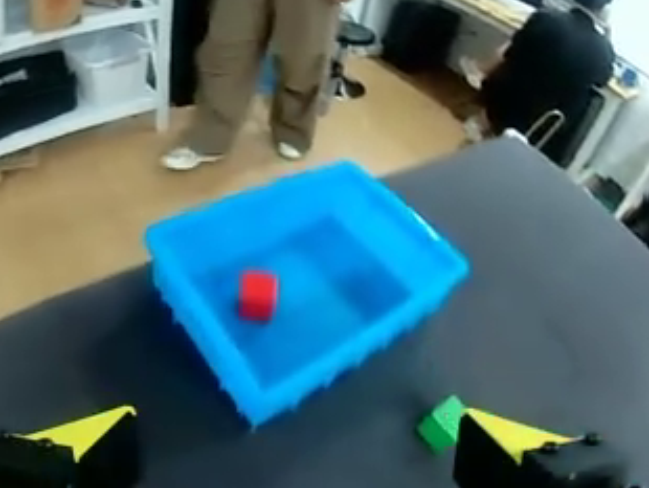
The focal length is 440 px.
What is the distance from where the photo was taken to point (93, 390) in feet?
0.952

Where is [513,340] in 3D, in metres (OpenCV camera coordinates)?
(0.197, 0.098, 0.419)

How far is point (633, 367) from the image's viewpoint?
42.9 centimetres

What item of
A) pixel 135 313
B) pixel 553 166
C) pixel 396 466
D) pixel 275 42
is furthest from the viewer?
pixel 275 42

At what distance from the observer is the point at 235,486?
268mm

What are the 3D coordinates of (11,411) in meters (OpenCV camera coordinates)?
(-0.237, 0.127, 0.256)

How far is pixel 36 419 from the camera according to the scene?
0.259 meters

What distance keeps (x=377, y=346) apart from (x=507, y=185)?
392mm

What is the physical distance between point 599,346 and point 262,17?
1295mm

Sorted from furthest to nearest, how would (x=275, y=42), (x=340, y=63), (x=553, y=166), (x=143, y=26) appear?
(x=340, y=63)
(x=143, y=26)
(x=275, y=42)
(x=553, y=166)

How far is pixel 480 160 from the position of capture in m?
0.668

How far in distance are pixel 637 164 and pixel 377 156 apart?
180.0cm

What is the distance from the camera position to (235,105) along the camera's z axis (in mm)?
1486

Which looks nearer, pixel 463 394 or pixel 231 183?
pixel 463 394

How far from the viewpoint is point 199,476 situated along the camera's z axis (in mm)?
268

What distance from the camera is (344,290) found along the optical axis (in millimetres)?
414

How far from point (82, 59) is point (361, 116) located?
1364 millimetres

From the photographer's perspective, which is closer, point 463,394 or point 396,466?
point 396,466

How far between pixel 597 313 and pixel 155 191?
141.4cm

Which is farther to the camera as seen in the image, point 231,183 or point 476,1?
point 476,1

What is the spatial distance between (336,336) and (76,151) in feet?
5.250

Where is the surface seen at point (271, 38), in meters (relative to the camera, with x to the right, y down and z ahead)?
(-0.170, -0.689, 1.358)

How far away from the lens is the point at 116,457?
89 mm
